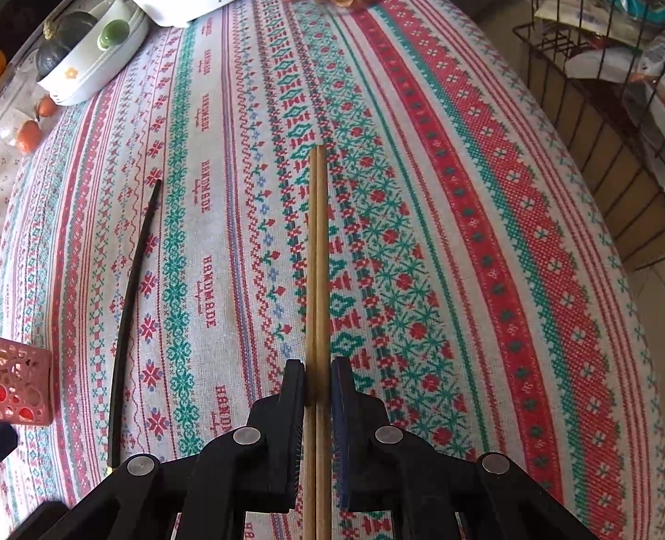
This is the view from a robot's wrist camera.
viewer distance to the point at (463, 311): 132 mm.
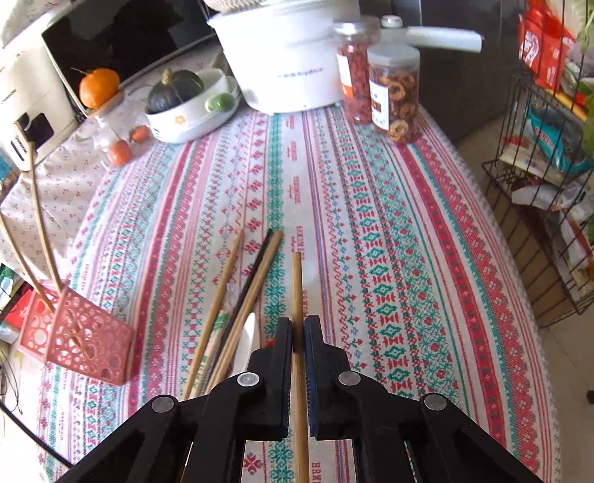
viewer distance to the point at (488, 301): 183 mm.
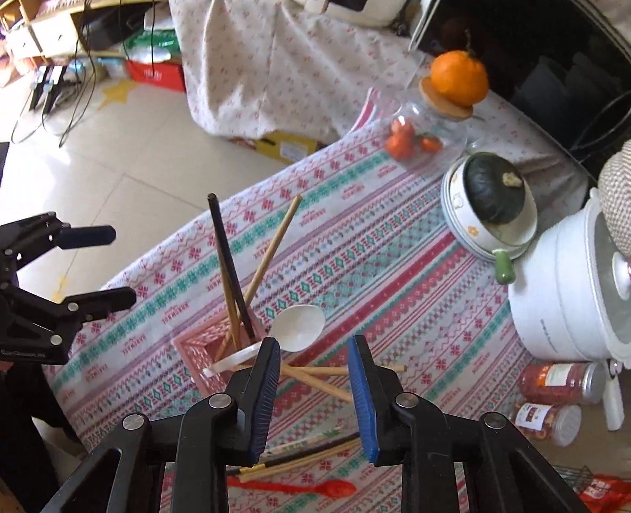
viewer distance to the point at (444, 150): 427 mm.
